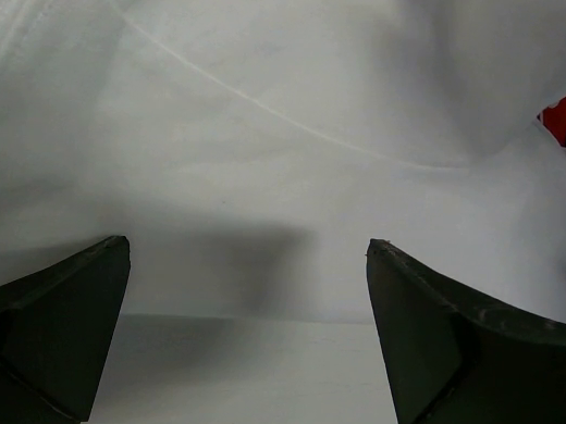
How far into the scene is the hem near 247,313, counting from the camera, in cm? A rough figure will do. About 19 centimeters
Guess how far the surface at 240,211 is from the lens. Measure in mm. About 167 millimeters
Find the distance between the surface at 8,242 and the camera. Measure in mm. About 130 millimeters
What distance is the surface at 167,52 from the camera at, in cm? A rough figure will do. About 13 centimeters
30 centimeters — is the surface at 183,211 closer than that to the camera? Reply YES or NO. YES
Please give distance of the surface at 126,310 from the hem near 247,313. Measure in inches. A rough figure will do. About 2 inches
